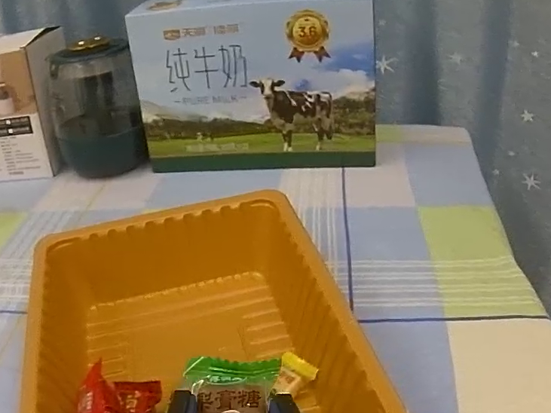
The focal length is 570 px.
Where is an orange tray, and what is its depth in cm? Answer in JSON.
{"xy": [231, 279], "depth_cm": 49.4}
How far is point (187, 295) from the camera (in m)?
0.484
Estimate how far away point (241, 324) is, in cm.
44.9
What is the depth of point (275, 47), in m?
0.578
